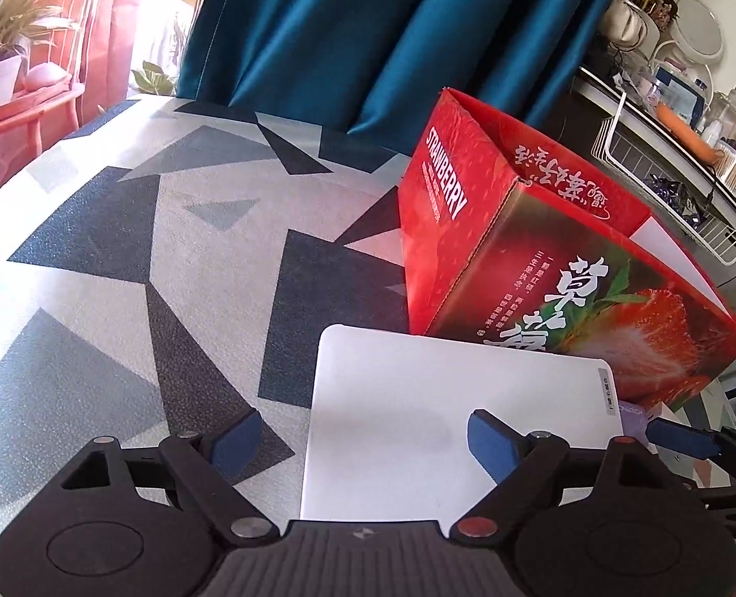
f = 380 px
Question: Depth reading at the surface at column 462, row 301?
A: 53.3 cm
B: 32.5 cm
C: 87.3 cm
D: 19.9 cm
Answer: D: 19.9 cm

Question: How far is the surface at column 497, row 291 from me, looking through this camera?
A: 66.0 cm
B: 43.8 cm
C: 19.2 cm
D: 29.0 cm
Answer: C: 19.2 cm

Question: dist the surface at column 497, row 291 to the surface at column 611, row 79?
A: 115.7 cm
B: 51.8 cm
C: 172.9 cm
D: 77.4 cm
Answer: B: 51.8 cm

